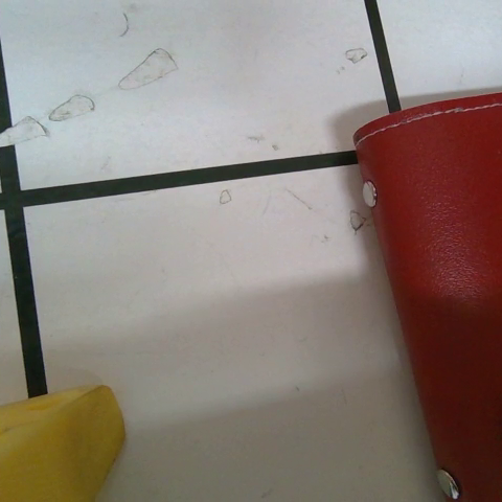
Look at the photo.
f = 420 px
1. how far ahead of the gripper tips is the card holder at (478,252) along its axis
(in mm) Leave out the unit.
19
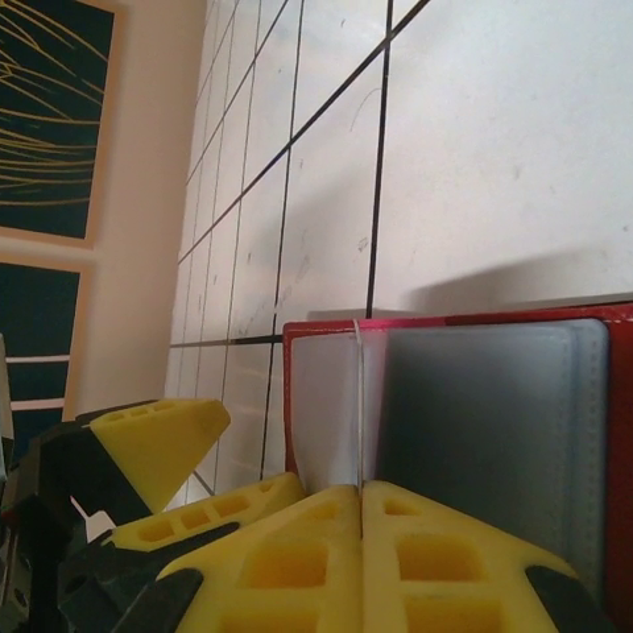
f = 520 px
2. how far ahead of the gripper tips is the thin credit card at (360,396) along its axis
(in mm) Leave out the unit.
53
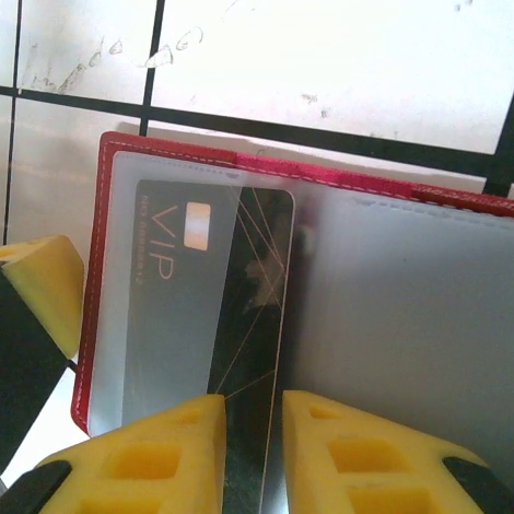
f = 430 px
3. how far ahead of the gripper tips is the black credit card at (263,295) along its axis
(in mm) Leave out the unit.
13
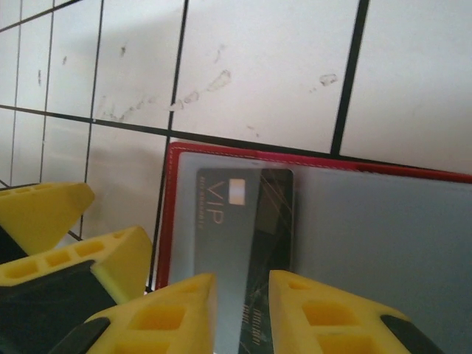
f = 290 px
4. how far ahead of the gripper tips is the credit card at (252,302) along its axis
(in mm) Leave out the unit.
20
